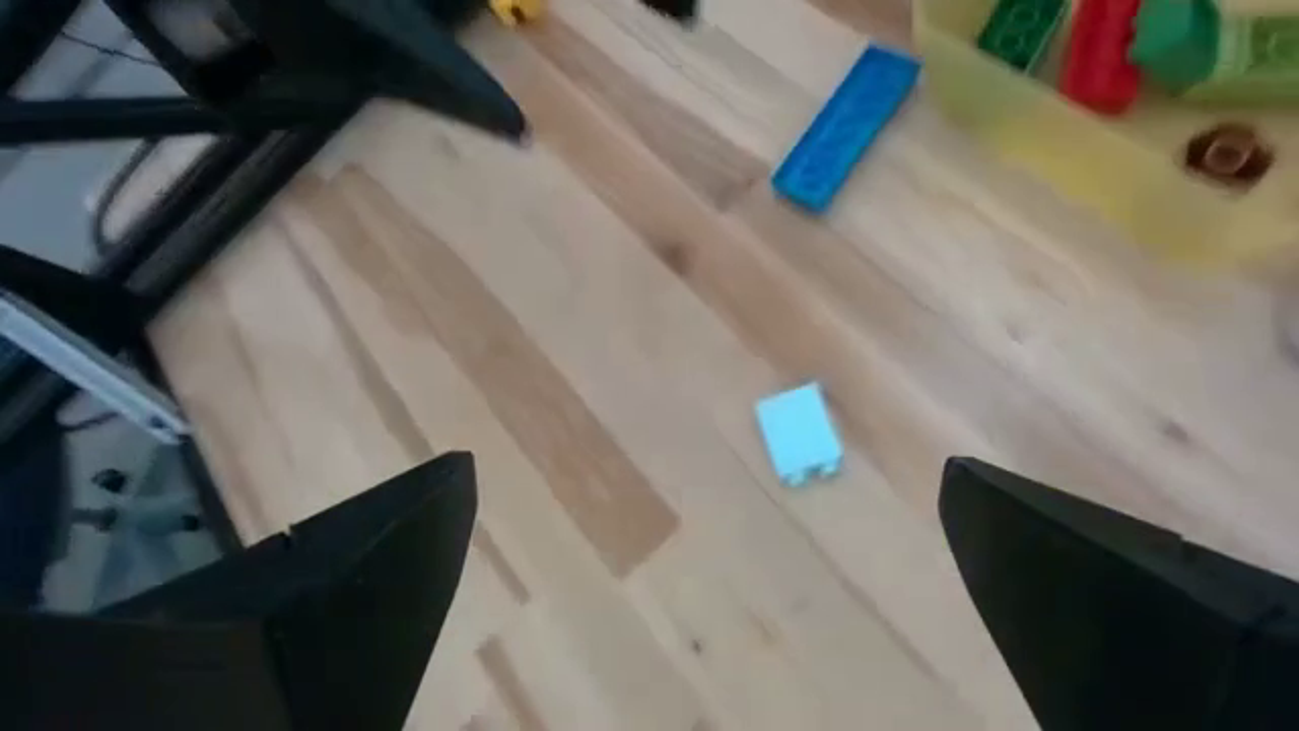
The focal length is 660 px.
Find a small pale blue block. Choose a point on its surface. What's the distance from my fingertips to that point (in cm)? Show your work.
Where the fingertips would meet: pixel (718, 482), depth ~ 10.9 cm
Small pale blue block: pixel (800, 437), depth ~ 31.8 cm
Forward = object depth - fingertip depth = 31.8 - 10.9 = 20.9 cm
Right of the fingertips ~ 6.0 cm
Down from the fingertips ~ 1.4 cm
Total distance = sqrt(forward**2 + right**2 + down**2) = sqrt(20.9**2 + 6.0**2 + 1.4**2) = 21.8 cm
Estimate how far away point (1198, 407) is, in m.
0.282
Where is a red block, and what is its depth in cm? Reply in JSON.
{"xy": [1103, 78], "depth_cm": 31.0}
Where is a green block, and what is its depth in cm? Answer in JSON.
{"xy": [1174, 39], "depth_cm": 28.5}
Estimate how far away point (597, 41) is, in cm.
44.8
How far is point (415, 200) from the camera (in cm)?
46.1
